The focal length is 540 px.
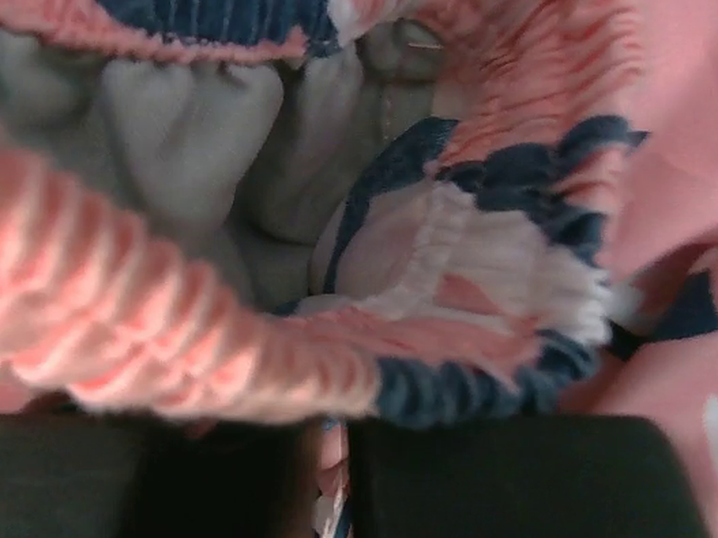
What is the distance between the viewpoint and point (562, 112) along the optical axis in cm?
10.4

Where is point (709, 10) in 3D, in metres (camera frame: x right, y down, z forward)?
(0.073, -0.054, 0.111)

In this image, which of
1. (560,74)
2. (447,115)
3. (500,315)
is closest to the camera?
(500,315)

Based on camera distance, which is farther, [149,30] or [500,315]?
[149,30]

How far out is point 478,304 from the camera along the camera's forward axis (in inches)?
3.50

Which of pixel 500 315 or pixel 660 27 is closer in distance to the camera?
pixel 500 315

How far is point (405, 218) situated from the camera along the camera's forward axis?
11.8 cm

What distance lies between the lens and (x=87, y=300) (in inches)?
2.03

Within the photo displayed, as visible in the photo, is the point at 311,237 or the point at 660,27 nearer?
the point at 660,27

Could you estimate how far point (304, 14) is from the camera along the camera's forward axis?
0.119m

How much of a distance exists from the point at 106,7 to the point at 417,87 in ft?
0.243

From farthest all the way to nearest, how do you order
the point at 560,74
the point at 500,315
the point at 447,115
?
the point at 447,115, the point at 560,74, the point at 500,315

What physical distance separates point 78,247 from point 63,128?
0.250 ft

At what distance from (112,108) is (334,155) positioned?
56mm

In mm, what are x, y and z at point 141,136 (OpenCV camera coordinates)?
(-47, -29, 115)

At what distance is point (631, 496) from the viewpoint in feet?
0.102

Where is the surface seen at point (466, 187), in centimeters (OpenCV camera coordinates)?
(2.1, -1.6, 10.6)

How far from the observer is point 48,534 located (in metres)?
0.035

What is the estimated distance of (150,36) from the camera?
0.364 feet

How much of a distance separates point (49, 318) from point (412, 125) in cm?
10.6

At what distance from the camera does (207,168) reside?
12.3 centimetres

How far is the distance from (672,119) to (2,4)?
140 millimetres
